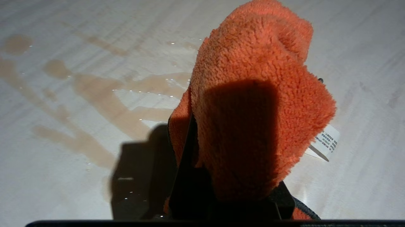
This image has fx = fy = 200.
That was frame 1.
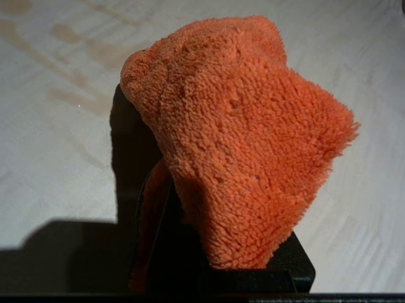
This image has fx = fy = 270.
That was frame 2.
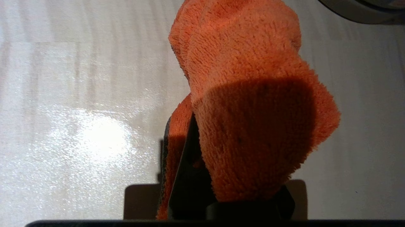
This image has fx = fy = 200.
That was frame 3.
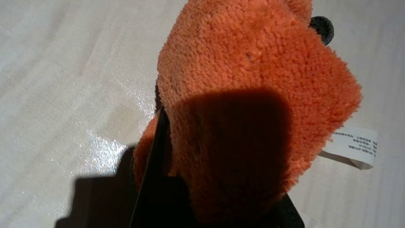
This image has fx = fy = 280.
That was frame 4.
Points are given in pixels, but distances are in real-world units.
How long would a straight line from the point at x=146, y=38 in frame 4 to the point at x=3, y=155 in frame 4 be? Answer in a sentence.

From the point at x=146, y=38 in frame 4 to the point at x=3, y=155 in frame 4 it is 0.082 metres.

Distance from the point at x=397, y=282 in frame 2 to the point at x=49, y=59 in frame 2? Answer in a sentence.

A string stretched from the point at x=49, y=59 in frame 2 to the point at x=397, y=282 in frame 2 would measure 0.248 metres.

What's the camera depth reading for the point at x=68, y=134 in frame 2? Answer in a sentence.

Judging by eye, the point at x=68, y=134 in frame 2 is 0.144 metres from the camera.

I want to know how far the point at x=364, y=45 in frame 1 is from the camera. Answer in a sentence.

Judging by eye, the point at x=364, y=45 in frame 1 is 0.144 metres from the camera.

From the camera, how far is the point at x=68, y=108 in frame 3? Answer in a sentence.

Judging by eye, the point at x=68, y=108 in frame 3 is 0.116 metres from the camera.

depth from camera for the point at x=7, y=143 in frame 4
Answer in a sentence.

The estimated depth of the point at x=7, y=143 in frame 4 from the camera is 0.101 metres.

